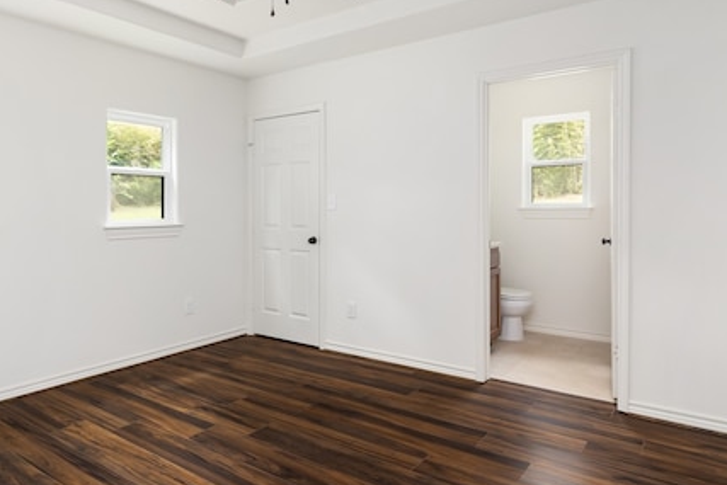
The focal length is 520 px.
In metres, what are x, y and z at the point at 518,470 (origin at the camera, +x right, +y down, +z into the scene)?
(0.73, 1.06, 2.54)

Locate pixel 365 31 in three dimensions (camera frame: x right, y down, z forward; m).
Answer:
(0.01, -1.53, 3.64)

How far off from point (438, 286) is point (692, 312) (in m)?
1.59

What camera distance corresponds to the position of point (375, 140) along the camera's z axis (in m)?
4.17

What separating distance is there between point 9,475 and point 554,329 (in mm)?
4387

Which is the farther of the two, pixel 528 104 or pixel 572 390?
pixel 528 104

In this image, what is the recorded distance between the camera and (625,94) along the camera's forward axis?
3.08m

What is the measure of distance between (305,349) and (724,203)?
3245 millimetres

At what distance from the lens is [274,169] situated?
192 inches

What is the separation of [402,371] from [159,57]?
3.21 metres

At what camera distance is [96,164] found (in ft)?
12.5

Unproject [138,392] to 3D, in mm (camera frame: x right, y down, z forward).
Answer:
(-1530, 1010, 3577)

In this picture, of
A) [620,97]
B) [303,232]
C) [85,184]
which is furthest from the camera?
[303,232]

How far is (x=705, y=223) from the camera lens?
2.94 m

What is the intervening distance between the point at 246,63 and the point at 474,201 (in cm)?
233

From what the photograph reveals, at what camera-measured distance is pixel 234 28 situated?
3.95 metres

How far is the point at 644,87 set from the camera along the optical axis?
3041 millimetres

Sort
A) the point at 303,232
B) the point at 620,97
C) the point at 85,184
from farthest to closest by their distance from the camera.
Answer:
the point at 303,232
the point at 85,184
the point at 620,97

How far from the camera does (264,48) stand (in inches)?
164

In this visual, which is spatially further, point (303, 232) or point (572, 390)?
point (303, 232)

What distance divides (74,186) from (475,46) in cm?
307

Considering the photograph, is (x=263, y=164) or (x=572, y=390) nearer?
(x=572, y=390)

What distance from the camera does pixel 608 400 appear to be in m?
3.40
